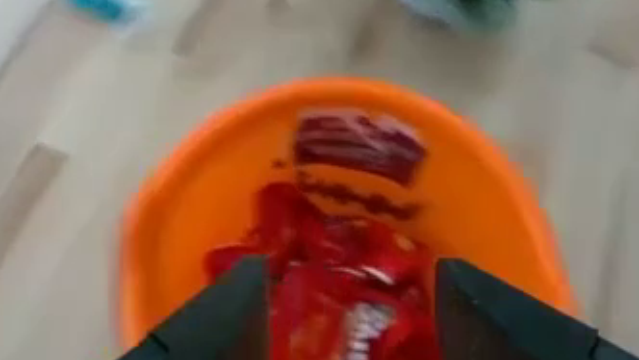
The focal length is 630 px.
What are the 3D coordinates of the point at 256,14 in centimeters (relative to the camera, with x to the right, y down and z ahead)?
(-4.4, -11.5, 43.1)

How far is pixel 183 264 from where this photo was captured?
0.272 meters

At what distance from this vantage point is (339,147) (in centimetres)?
29.0

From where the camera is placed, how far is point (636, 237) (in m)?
0.393

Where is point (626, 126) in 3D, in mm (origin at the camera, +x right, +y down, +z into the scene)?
(206, -36, 424)

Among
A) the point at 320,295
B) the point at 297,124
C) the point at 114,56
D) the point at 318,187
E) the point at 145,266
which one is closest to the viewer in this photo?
the point at 145,266

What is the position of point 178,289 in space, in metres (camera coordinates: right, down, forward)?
(-0.061, 0.047, 0.265)

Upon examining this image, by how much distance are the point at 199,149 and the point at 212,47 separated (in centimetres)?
19.1

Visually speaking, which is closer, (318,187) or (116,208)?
(318,187)

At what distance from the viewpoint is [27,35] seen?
40.8cm

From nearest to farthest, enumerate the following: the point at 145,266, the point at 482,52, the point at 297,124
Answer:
the point at 145,266, the point at 297,124, the point at 482,52

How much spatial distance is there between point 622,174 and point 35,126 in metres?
0.377

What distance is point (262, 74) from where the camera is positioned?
0.414 metres

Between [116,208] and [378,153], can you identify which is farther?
[116,208]

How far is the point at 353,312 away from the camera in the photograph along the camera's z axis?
0.951 feet

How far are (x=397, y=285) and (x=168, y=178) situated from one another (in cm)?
12.0

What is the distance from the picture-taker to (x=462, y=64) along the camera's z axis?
43.1 cm

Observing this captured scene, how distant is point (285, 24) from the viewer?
430 mm

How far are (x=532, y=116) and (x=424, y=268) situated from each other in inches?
6.89

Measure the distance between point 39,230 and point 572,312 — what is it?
0.289m

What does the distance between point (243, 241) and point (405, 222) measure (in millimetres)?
84

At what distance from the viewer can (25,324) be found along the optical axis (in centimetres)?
34.0

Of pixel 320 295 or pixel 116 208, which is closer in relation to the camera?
pixel 320 295
